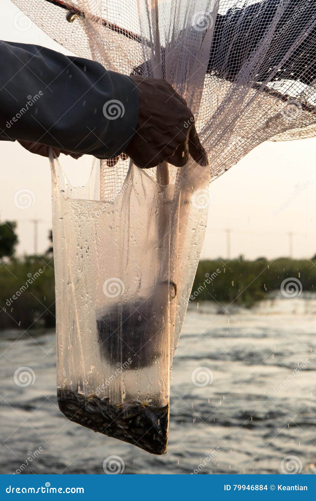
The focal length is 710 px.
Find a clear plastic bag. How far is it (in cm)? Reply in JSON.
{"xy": [124, 296], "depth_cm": 88.8}
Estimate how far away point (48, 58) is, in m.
0.78
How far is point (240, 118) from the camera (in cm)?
96.5
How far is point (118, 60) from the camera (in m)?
0.99
